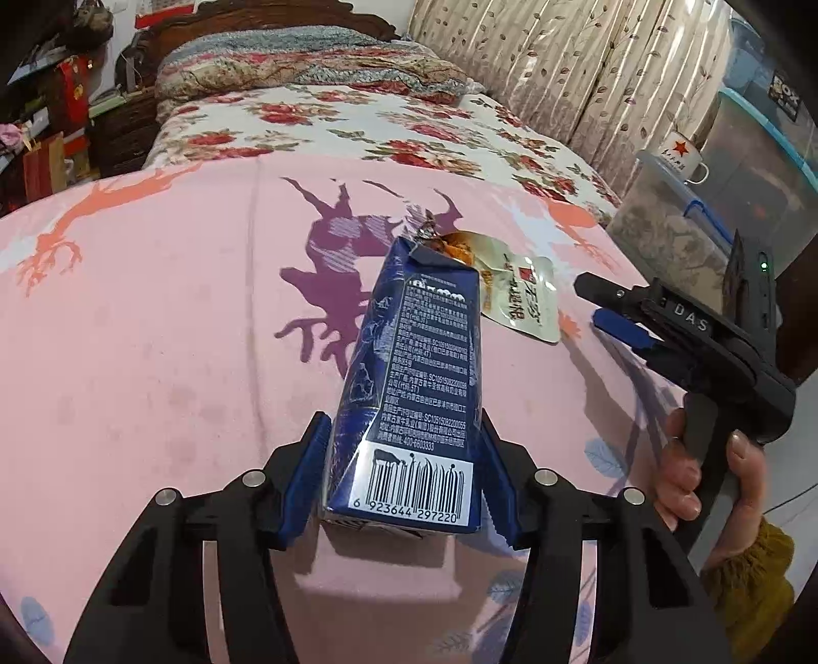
Query: narrower than 1.9 cm, the dark blue drink carton? Return a boolean.
Result: False
Query: Report the depth value at the floral quilt located at (475, 139).
Result: 79.5 cm
Query: Camera distance of the dark blue drink carton?
Result: 8.3 cm
